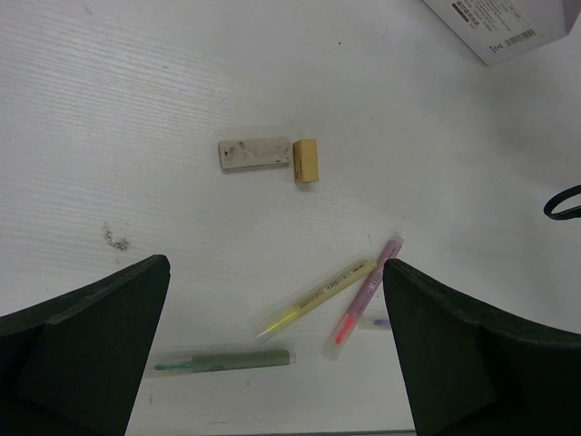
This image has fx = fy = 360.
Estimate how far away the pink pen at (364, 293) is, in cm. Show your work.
Actual size ≈ 12.1 cm
Edges: (328, 357), (398, 236)
Size in pixels = √((398 - 328)² + (357 - 236)²) = 140 px
Depth = focal length · actual size / size in pixels = 360 · 12.1 / 140 = 31.1 cm
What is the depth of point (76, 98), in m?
0.236
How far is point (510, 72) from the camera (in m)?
0.353
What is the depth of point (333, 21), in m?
0.292
